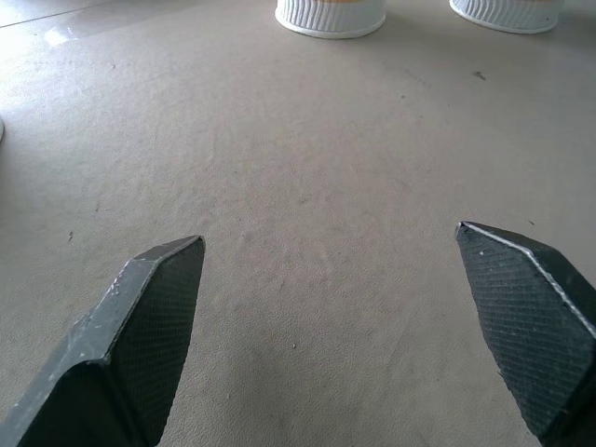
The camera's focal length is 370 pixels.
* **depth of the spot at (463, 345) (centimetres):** 9.7
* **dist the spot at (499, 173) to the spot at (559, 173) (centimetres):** 2.5
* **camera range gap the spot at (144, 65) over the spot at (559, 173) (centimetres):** 3.6
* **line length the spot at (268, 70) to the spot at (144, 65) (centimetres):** 6.2
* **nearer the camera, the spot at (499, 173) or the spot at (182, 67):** spot at (499, 173)
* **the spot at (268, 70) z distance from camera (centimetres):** 18.7
